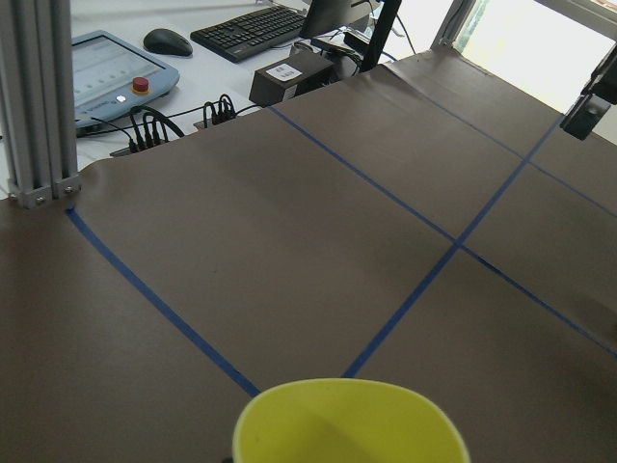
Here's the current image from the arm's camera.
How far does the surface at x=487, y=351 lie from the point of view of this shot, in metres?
0.549

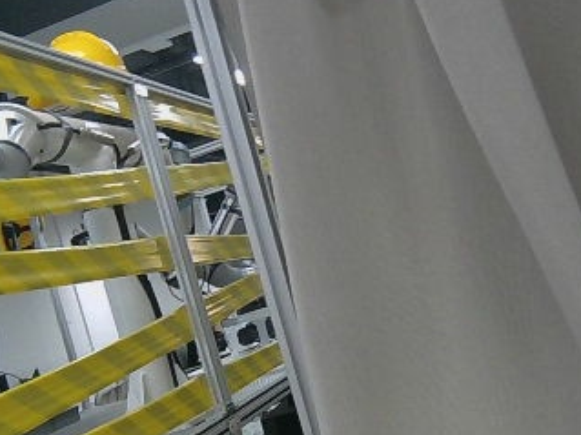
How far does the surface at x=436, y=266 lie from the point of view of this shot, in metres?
0.867

